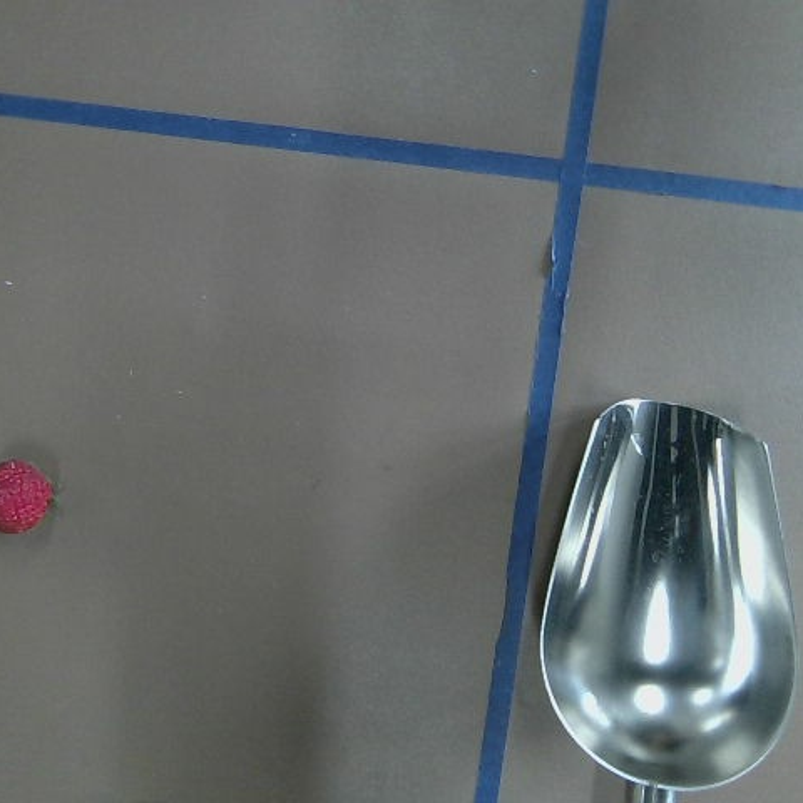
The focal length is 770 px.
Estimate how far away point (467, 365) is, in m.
0.335
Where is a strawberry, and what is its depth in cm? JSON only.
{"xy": [14, 492], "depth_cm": 32.1}
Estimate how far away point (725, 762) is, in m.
0.297
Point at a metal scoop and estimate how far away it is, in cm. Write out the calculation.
Pixel: (668, 643)
Opposite edges: (547, 601), (790, 601)
Span in pixels = 790 - 547 = 243 px
Real span ~ 9.6 cm
Depth = focal length * real span / span in pixels = 770 * 9.6 / 243 = 30.4 cm
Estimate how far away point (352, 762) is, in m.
0.337
